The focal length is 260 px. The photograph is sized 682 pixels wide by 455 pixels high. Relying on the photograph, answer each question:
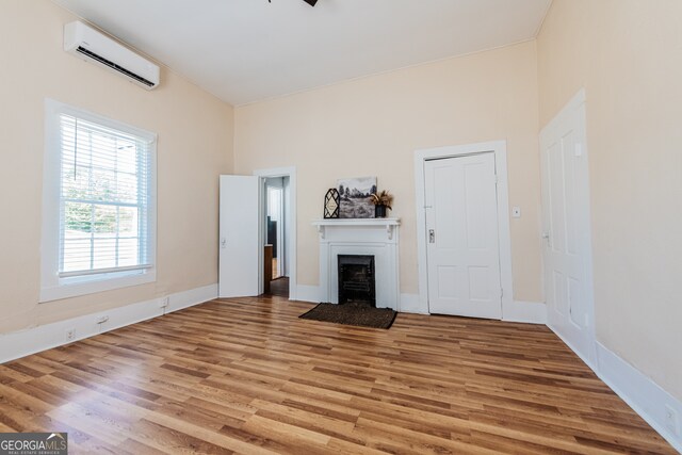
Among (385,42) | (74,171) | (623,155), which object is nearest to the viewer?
(623,155)

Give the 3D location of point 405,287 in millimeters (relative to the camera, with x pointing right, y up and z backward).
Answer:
(903, -836, -3697)

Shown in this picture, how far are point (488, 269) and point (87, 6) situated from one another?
531 centimetres

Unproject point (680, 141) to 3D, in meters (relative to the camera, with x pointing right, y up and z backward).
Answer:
(1.66, 0.42, -1.29)

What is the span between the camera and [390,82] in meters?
3.86

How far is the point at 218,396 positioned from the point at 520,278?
11.0 ft

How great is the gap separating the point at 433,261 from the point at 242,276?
314cm

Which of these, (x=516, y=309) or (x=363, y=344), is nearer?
(x=363, y=344)

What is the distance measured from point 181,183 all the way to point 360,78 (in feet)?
10.3

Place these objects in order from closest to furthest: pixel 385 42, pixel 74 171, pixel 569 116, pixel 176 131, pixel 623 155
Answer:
pixel 623 155, pixel 569 116, pixel 74 171, pixel 385 42, pixel 176 131

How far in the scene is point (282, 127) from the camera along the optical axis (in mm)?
4551

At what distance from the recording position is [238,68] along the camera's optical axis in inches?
150

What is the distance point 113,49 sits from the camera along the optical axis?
9.65 ft

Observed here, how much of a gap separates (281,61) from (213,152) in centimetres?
191

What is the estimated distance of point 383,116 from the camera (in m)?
3.89

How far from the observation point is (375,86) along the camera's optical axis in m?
3.95

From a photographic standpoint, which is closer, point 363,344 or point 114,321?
point 363,344

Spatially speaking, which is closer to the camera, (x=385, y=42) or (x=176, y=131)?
(x=385, y=42)

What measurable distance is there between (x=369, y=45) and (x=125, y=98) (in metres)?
3.10

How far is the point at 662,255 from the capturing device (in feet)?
4.64

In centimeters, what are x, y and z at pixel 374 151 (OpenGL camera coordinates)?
(50, 113, -393)

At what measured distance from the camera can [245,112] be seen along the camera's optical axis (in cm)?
487

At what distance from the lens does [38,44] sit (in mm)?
2541
